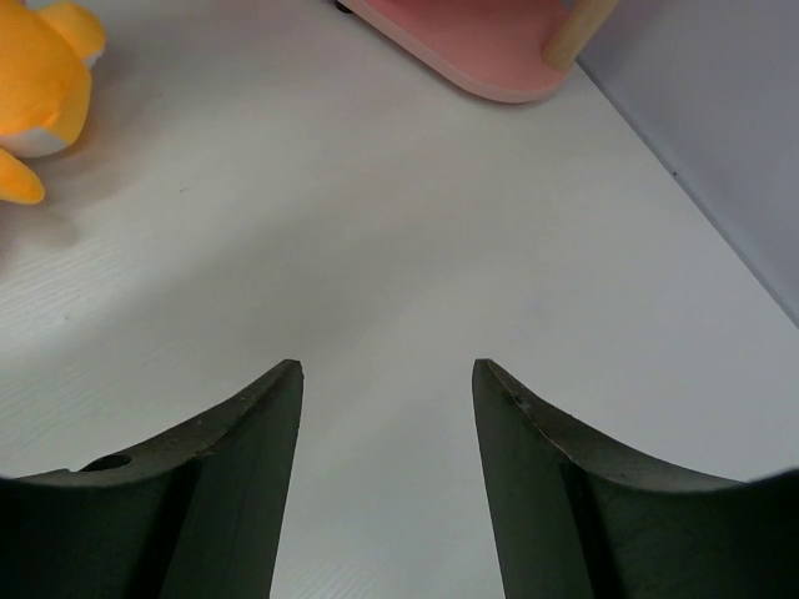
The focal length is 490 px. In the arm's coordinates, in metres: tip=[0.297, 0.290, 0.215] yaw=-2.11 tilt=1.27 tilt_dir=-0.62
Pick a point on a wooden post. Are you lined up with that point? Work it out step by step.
Wooden post: at (564, 44)
Where the gripper would land, going straight down: (307, 441)
Gap right in the picture ≈ 0.199 m
Gap up in the picture ≈ 0.353 m
Picture right, in the arm's axes = (cos(yaw), sin(yaw)) = (cos(-2.11), sin(-2.11)) = (-0.513, -0.858)
Picture up, in the arm's axes = (-sin(yaw), cos(yaw)) = (0.858, -0.513)
Move = gap right × picture right + gap up × picture up = 0.199 × (-0.513, -0.858) + 0.353 × (0.858, -0.513) = (0.201, -0.352) m
Goal = tip + move = (0.297, 0.290) + (0.201, -0.352) = (0.498, -0.062) m
Distance to move = √(0.201² + (-0.352)²) = 0.405 m
Lined up (within 0.02 m)? 0.405 ≥ 0.02, so no
